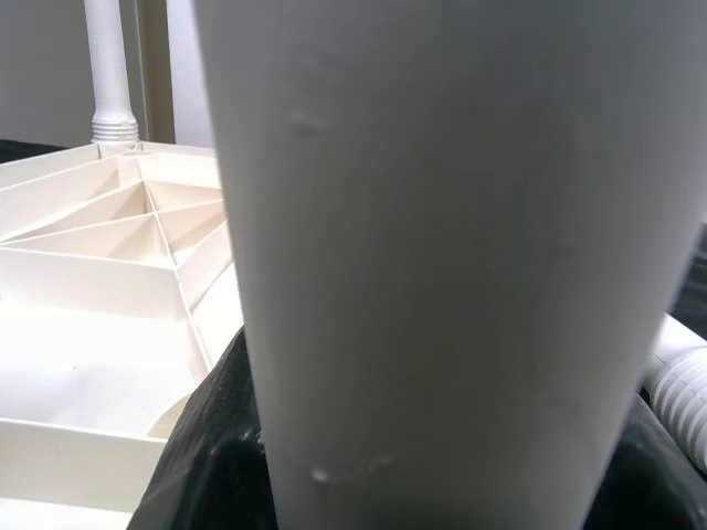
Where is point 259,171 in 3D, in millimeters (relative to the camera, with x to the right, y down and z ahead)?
(-10, -9, 48)

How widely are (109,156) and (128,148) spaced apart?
0.079ft

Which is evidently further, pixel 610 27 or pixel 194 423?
pixel 194 423

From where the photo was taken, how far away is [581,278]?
0.157 feet

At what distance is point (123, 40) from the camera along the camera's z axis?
53.1cm

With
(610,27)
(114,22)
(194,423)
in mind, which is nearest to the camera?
(610,27)

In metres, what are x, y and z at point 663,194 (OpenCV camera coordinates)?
(0.033, -0.007, 0.048)

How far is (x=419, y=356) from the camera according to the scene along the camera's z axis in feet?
0.162

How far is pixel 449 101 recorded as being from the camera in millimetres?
40

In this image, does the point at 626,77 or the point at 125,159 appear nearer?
the point at 626,77

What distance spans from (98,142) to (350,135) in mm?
602

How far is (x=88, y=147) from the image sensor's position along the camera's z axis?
0.517 metres

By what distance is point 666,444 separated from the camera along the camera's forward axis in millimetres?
63

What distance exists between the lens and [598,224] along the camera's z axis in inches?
1.80

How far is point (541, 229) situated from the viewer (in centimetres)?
4.4

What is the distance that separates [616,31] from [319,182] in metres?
0.029

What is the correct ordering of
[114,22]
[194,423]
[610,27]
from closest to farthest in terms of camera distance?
[610,27], [194,423], [114,22]

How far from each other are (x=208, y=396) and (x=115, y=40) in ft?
1.949

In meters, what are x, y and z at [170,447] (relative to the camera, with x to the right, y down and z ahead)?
(-0.025, 0.026, 0.062)

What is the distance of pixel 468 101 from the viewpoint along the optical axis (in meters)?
0.040
